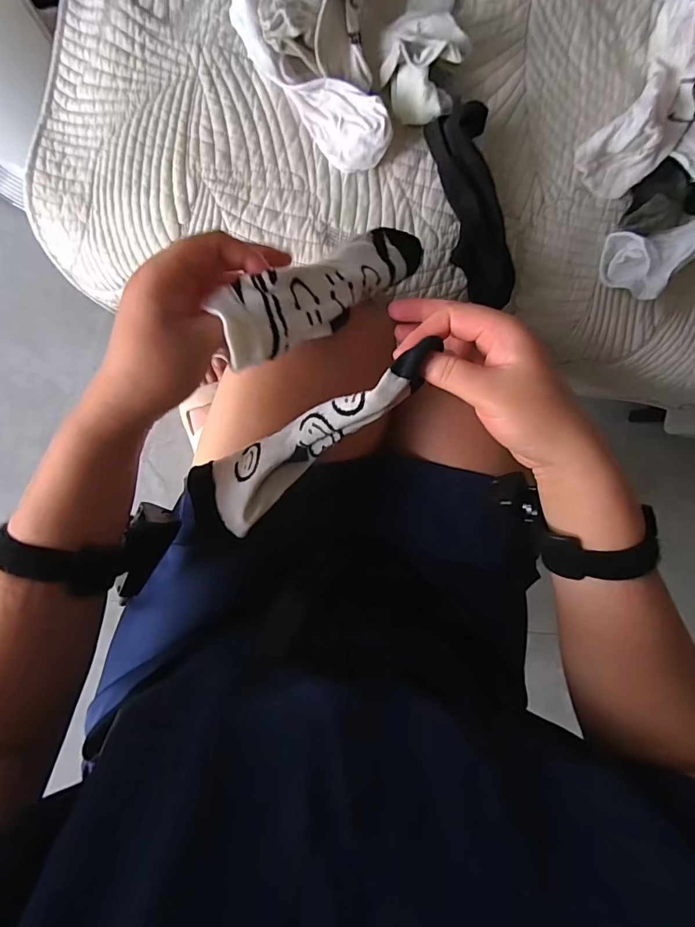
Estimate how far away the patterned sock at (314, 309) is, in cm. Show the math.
Edge pixels: (223, 333), (422, 247)
Actual size: about 16.1 cm
Size in the image = sqrt((422 - 223)^2 + (333 - 247)^2) = 217 px
Focal length: about 450 px
Distance from the camera = focal length * actual size / size in the image = 450 * 16.1 / 217 = 33.4 cm
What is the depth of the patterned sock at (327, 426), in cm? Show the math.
Edge pixels: (221, 521), (436, 336)
Actual size: about 20.7 cm
Size in the image = sqrt((436 - 221)^2 + (521 - 336)^2) = 284 px
Distance from the camera = focal length * actual size / size in the image = 450 * 20.7 / 284 = 32.8 cm
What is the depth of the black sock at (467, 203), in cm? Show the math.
Edge pixels: (455, 100), (489, 306)
Actual size: about 18.7 cm
Size in the image = sqrt((489 - 455)^2 + (306 - 100)^2) = 209 px
Distance from the camera = focal length * actual size / size in the image = 450 * 18.7 / 209 = 40.3 cm
